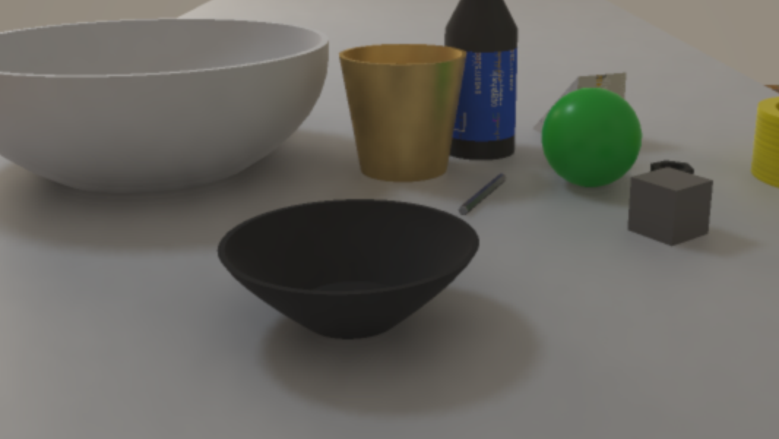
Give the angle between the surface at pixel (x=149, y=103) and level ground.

82 degrees

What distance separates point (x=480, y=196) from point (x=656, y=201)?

11.8 centimetres

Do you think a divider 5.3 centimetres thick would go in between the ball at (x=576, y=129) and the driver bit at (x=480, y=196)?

no

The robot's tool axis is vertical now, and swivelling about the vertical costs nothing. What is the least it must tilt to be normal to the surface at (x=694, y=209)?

90 degrees

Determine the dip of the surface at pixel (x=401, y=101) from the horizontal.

81 degrees

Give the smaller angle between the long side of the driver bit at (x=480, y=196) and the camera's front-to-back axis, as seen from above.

26 degrees

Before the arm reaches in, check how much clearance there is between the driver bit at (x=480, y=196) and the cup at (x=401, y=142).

4.0 centimetres

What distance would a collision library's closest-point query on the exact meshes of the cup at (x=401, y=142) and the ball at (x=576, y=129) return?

6.2 centimetres

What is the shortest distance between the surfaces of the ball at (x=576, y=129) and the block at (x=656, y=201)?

4.3 centimetres

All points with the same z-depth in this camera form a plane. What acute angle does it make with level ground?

70 degrees

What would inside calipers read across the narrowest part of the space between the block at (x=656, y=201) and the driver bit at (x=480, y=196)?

9.6 centimetres

